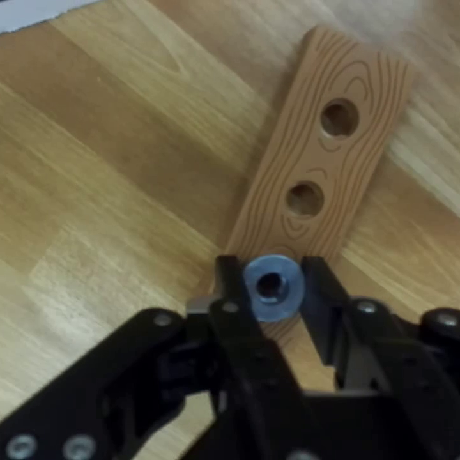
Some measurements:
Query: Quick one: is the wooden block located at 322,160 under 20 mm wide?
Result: no
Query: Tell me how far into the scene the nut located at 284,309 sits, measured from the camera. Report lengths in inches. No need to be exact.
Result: 7 in
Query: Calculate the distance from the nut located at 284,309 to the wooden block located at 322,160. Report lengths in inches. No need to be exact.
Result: 2 in
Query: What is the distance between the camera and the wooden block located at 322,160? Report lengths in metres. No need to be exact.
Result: 0.17 m
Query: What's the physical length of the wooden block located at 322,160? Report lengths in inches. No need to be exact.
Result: 3 in
